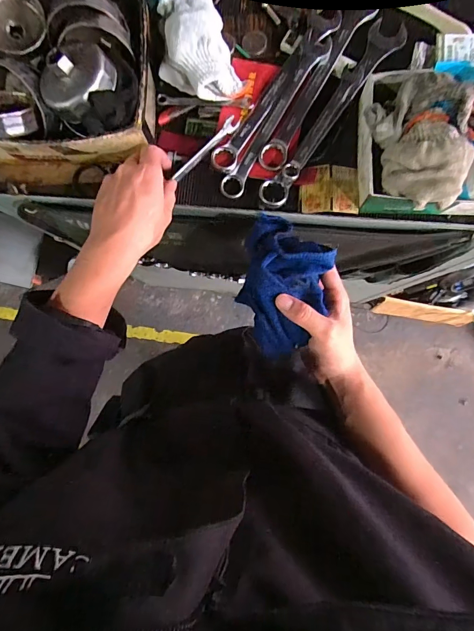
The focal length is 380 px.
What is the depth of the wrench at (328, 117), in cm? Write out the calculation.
Edges: (403, 22), (263, 206)
True size across the line of sight ≈ 27.6 cm
Size in the image = √((403 − 263)² + (206 − 22)²) = 231 px
Depth = focal length × true size ÷ size in the image = 380 × 27.6 ÷ 231 = 45.4 cm
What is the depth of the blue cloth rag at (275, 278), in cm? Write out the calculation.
Edges: (290, 224), (263, 354)
True size across the line of sight ≈ 14.3 cm
Size in the image = √((290 − 263)² + (354 − 224)²) = 133 px
Depth = focal length × true size ÷ size in the image = 380 × 14.3 ÷ 133 = 40.9 cm
